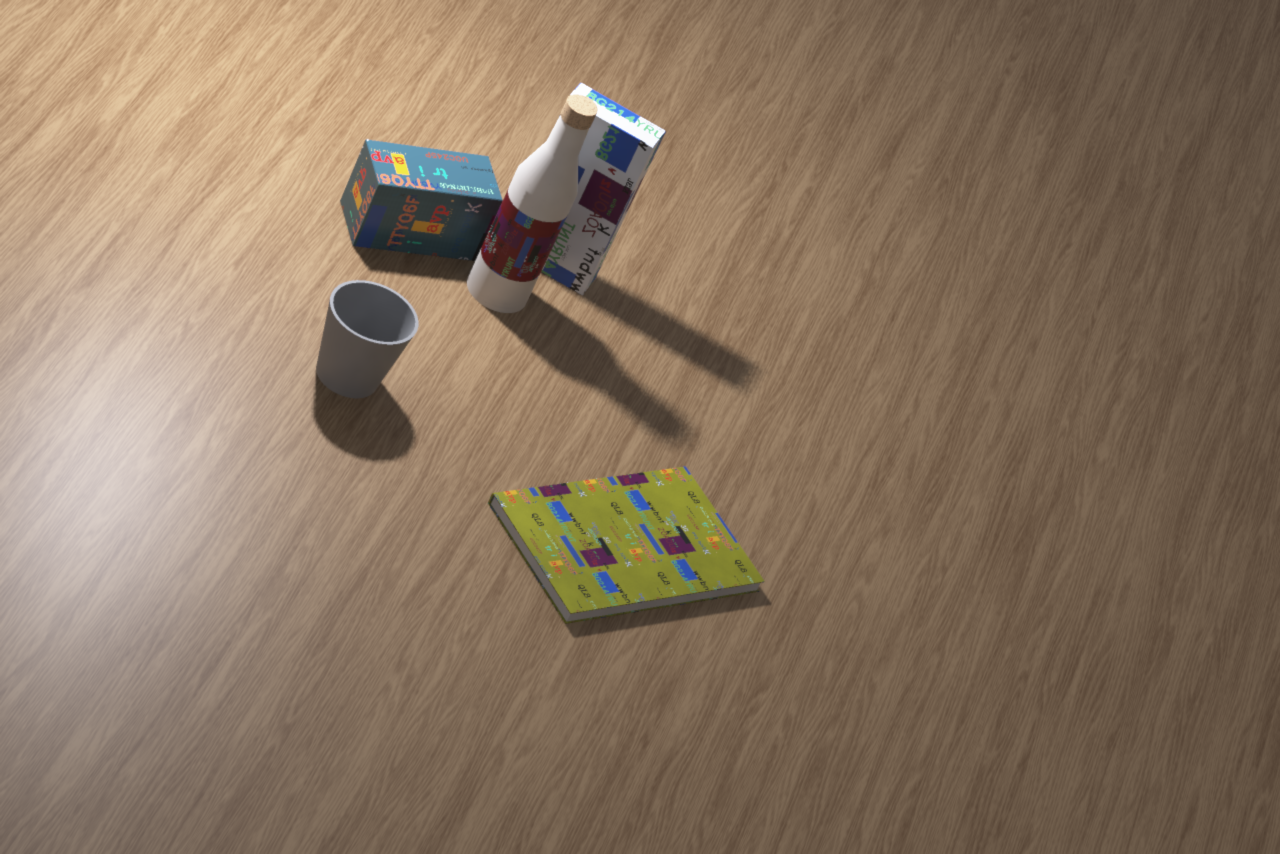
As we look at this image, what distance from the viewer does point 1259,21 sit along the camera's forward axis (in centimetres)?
434.8

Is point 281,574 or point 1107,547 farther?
point 1107,547

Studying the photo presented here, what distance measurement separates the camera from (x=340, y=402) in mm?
3217

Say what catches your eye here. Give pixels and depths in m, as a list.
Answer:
- box (420, 200): 3.365 m
- book (625, 543): 3.199 m

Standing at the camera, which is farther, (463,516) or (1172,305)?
(1172,305)

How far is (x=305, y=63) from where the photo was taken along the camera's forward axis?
356.8cm

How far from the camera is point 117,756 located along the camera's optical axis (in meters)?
2.814

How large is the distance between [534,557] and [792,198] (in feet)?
2.332

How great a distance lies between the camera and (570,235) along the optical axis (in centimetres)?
342.9

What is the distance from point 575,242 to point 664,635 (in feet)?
1.510

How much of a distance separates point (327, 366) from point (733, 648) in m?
0.437

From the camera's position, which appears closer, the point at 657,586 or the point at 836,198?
the point at 657,586

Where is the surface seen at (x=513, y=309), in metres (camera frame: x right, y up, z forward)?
(-0.119, 0.110, 3.399)

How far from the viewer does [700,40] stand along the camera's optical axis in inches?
152.06

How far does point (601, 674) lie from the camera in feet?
10.122

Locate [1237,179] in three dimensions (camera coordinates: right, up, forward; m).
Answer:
(0.670, 0.277, 4.063)

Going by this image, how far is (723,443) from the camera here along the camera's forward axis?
3376mm
